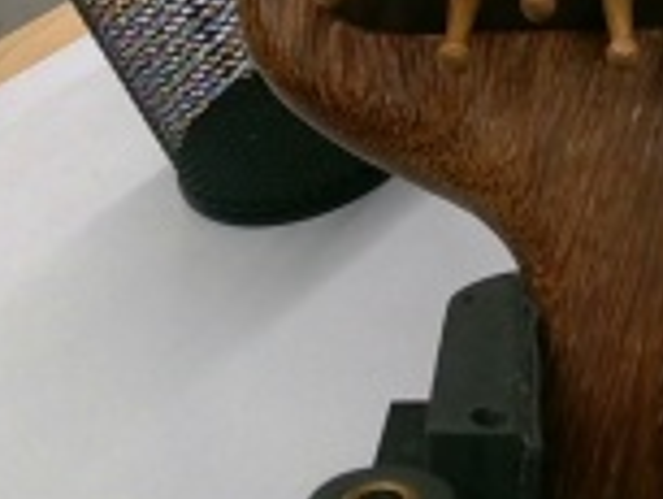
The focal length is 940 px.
Input: closest to cam between the spot at pixel (288, 405) and the brush at pixel (621, 193)?
Output: The brush at pixel (621, 193) is closest.
Input: closest to cam between the spot at pixel (483, 401) and the spot at pixel (236, 45)?
Output: The spot at pixel (483, 401) is closest.
Input: closest to cam between the spot at pixel (140, 379) and the spot at pixel (604, 119)?
Output: The spot at pixel (604, 119) is closest.
Input: closest to cam between the spot at pixel (266, 288) and the spot at pixel (608, 279)?
Output: The spot at pixel (608, 279) is closest.
